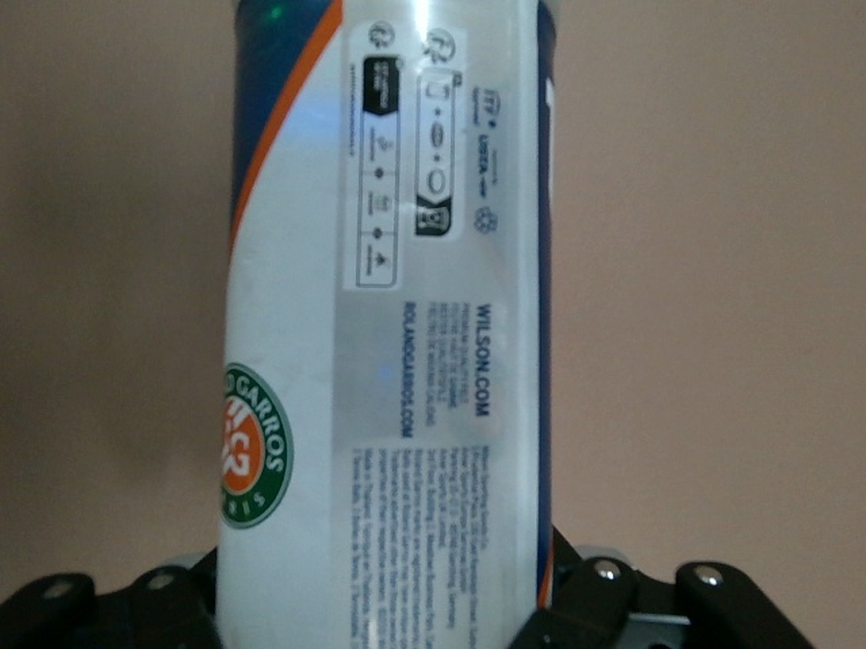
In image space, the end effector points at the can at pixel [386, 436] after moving up.
